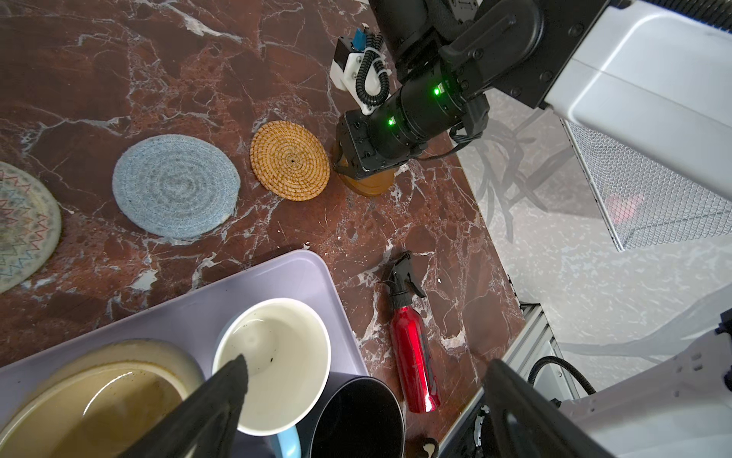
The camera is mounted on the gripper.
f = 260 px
Depth to the surface at (381, 180), please.
(A) 84.5 cm
(B) 41.4 cm
(B)

Can you tell me whether the surface at (634, 315) or the surface at (286, 305) is closer to the camera?
(A) the surface at (634, 315)
(B) the surface at (286, 305)
(B)

What's the distance to the surface at (486, 271) from the camera position?
(A) 108.7 cm
(B) 52.0 cm
(B)

How far is the surface at (196, 305) located from the surface at (381, 180)?
(A) 28.9 cm
(B) 48.8 cm
(C) 17.1 cm
(A)

